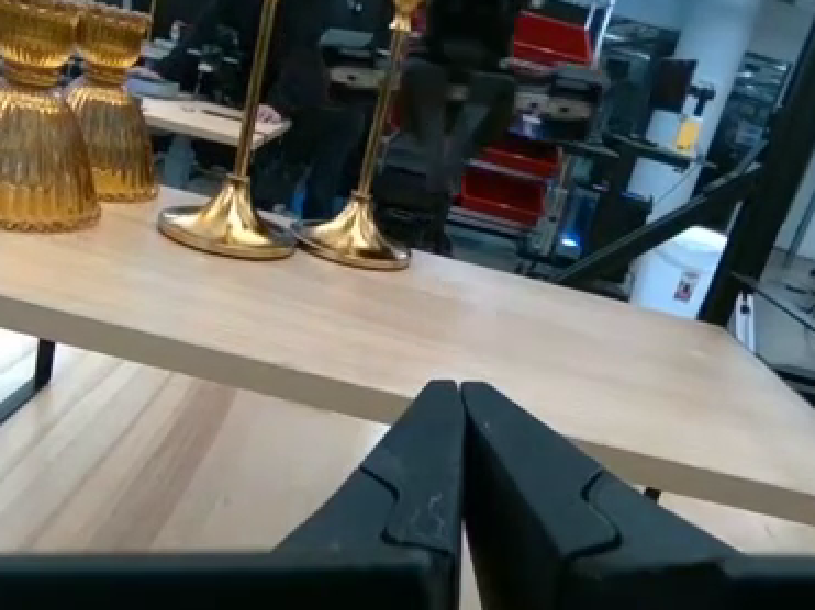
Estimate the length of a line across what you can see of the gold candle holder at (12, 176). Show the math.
Actual span ≈ 9.8 cm
Edge pixels: (4, 230), (69, 2)
Apparent span = √((69 − 4)² + (230 − 2)²) = 237 px
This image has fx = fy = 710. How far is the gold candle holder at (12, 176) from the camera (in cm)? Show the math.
Depth = focal length × actual span / apparent span = 710 × 9.8 / 237 = 29.4 cm
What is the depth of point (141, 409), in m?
0.46
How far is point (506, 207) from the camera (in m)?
4.80
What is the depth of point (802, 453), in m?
0.28
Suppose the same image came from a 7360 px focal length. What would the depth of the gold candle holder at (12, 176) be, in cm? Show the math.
Depth = focal length × actual span / apparent span = 7360 × 9.8 / 237 = 304.3 cm
